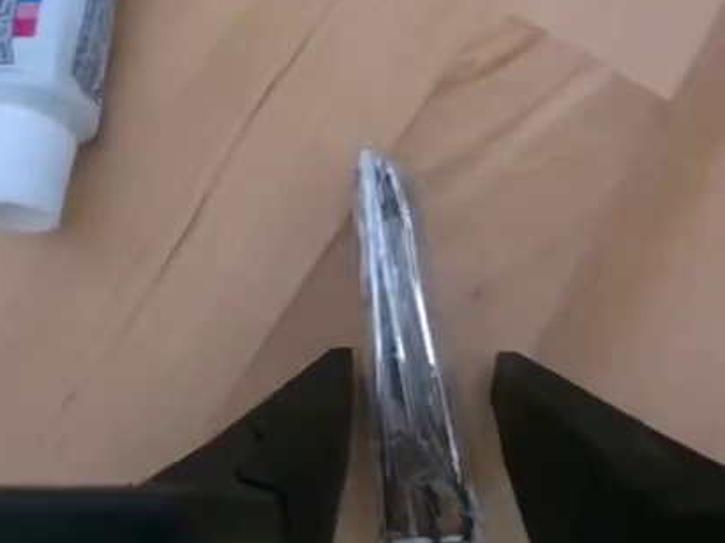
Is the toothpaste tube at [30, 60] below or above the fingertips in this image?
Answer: In the image, the toothpaste tube at [30, 60] is above the fingertips.
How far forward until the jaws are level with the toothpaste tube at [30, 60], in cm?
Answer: Approximately 0.6 cm.
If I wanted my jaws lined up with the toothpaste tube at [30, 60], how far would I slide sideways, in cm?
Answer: It's 7.0 cm to the left.
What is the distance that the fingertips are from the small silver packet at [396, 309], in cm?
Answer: My estimate: 1.9 cm.
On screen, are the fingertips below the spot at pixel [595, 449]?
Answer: No.
